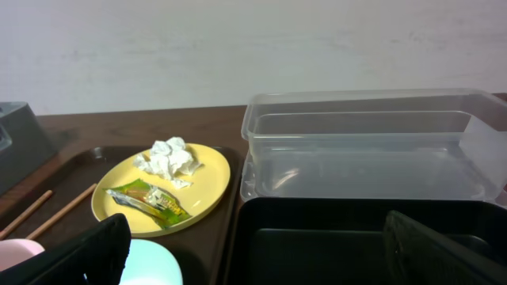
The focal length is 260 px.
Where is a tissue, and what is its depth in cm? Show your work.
Location: (169, 161)
Opposite edges: (151, 149), (194, 171)
Apparent size = √((194 − 151)² + (171 − 149)²) = 48 px
Physical size ≈ 7.2 cm
Distance from the camera = focal length × physical size ÷ apparent size = 260 × 7.2 ÷ 48 = 39.0 cm
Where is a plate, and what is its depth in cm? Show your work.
Location: (200, 196)
Opposite edges: (92, 206), (229, 178)
Apparent size = √((229 − 92)² + (206 − 178)²) = 140 px
Physical size ≈ 18.0 cm
Distance from the camera = focal length × physical size ÷ apparent size = 260 × 18.0 ÷ 140 = 33.4 cm
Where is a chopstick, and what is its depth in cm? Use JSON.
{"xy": [80, 198], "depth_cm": 35.6}
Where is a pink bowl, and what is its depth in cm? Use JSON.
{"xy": [18, 249], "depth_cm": 24.6}
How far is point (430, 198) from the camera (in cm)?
31.3
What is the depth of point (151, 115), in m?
0.60
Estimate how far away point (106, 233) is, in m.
0.08
